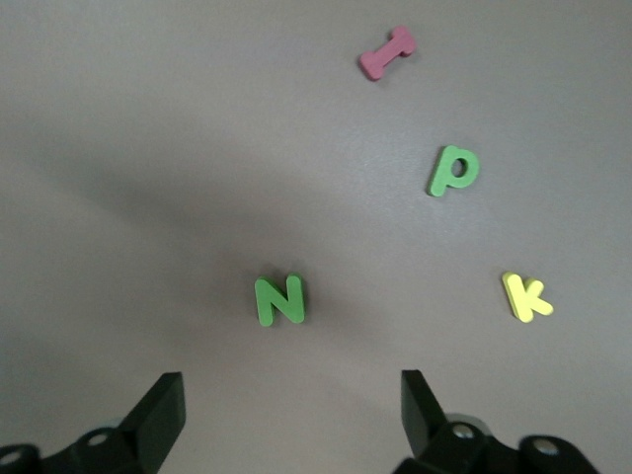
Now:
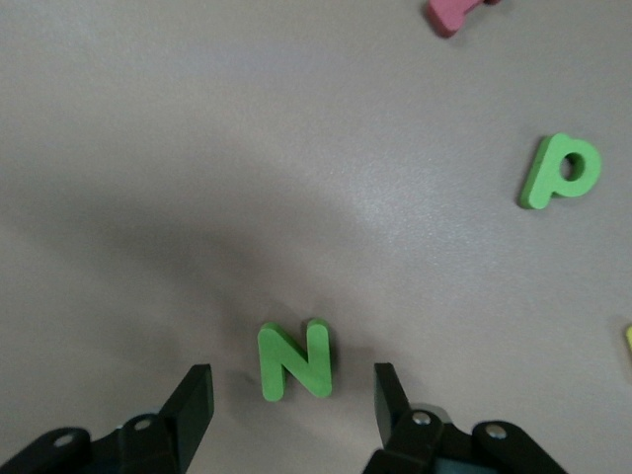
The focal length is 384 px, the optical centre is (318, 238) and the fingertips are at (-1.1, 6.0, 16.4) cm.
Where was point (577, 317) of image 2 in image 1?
[469, 268]
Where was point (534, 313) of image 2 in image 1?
[441, 266]
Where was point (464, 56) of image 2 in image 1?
[386, 93]
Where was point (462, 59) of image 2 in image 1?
[385, 95]
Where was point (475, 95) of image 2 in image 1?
[394, 119]
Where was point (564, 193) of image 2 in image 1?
[454, 185]
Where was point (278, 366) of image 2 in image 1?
[269, 304]
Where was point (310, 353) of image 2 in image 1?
[289, 294]
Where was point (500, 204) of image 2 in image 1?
[413, 193]
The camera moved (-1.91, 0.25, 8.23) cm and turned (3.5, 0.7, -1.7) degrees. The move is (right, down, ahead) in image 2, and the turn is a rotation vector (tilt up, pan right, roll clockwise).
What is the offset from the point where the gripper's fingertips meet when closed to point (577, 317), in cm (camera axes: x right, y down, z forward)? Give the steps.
In image 1: (469, 268)
Lens distortion: small
With the camera's turn undone = (469, 268) rotated by (-3.5, -0.7, 1.7) degrees = (463, 296)
Parallax in x = 463 - 577 = -114 px
Pixels from centre = 463 - 318 = 145 px
Depth = (focal length * move right - pixels from centre * move ahead) / parallax = (384 * (-1.91) - 145 * 8.23) / (-114) = (-733.44 - 1193.35) / (-114) = -1926.79 / (-114) = 16.9 cm
Right of the camera: about 11.6 cm
Down from the camera: about 3.5 cm
From the fingertips = (right, down, depth) - fingertips = (11.6, 3.5, 16.9) - (-1.1, 6.0, 16.4) = (12.7, -2.5, 0.5) cm
Between the fingers? no
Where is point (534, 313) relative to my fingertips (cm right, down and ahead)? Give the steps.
In image 1: (441, 266)
Lens distortion: small
With the camera's turn undone = (441, 266) rotated by (-3.5, -0.7, 1.7) degrees = (435, 293)
Parallax in x = 435 - 534 = -99 px
Pixels from centre = 435 - 318 = 117 px
Depth = (focal length * move right - pixels from centre * move ahead) / parallax = (384 * (-1.91) - 117 * 8.23) / (-99) = (-733.44 - 962.91) / (-99) = -1696.35 / (-99) = 17.1 cm
Right of the camera = (x - centre x) * depth / focal length = (534 - 318) * 17.1 / 384 = 9.6 cm
Down from the camera = (y - centre y) * depth / focal length = (313 - 238) * 17.1 / 384 = 3.3 cm
From the fingertips = (right, down, depth) - fingertips = (9.6, 3.3, 17.1) - (-1.1, 6.0, 16.4) = (10.7, -2.7, 0.7) cm
Between the fingers? no
